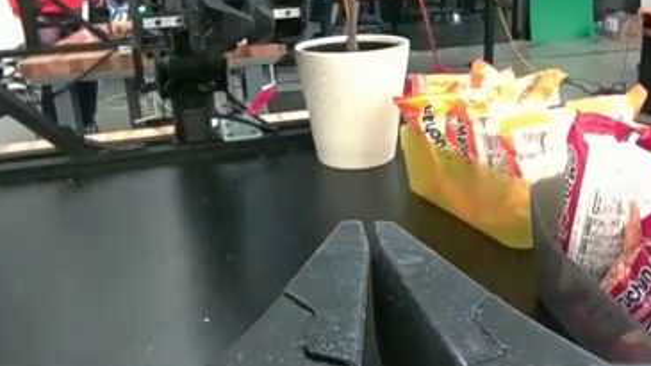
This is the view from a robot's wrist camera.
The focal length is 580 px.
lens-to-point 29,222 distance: 58.8 centimeters
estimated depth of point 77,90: 182.1 centimeters
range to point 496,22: 525.3 centimeters
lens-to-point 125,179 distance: 69.2 centimeters
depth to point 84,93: 187.0 centimeters
